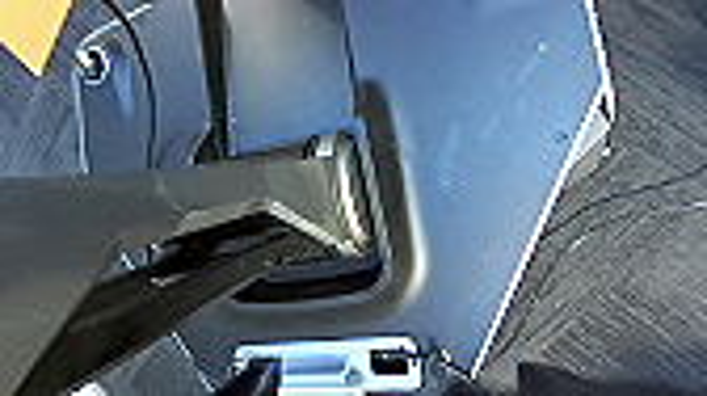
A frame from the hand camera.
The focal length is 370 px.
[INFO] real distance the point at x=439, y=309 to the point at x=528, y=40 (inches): 11.3
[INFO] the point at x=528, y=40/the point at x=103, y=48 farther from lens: point at x=103, y=48
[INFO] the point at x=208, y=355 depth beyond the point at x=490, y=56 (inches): 4.8
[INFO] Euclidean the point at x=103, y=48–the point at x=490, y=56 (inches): 20.5
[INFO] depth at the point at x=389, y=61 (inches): 15.8
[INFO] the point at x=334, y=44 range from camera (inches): 17.8
